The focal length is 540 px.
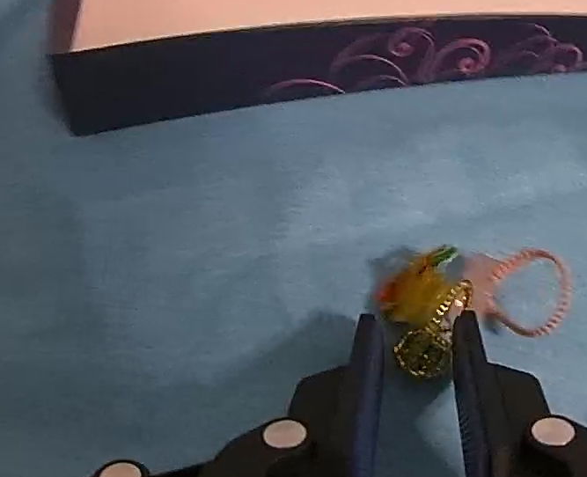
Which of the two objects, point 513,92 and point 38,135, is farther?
point 513,92

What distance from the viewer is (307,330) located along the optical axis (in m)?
0.133

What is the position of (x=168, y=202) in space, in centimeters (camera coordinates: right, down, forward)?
(-3.7, -1.0, 15.5)

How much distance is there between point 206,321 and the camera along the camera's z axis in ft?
0.439

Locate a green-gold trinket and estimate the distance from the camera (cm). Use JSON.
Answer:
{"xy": [422, 349], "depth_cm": 12.6}

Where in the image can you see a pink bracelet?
[527,288]

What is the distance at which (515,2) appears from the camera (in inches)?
9.15

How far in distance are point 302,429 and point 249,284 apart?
61mm

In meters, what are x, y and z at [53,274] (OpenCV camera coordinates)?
(-0.067, 0.011, 0.140)

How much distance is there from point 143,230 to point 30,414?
0.060 metres

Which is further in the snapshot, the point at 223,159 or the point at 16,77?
the point at 16,77

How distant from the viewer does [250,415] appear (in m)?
0.120

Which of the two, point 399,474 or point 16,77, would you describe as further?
point 16,77

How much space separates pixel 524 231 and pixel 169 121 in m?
0.119

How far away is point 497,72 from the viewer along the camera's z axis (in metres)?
0.191

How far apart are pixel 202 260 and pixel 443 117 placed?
0.097 metres

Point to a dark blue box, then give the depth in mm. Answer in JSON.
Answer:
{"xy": [372, 63], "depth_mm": 175}

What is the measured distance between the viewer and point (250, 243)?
14.8 centimetres

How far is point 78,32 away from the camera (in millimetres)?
201

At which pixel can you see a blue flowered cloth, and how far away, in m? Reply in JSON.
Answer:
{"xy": [55, 240], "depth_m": 0.146}

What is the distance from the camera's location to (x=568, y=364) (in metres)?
0.127
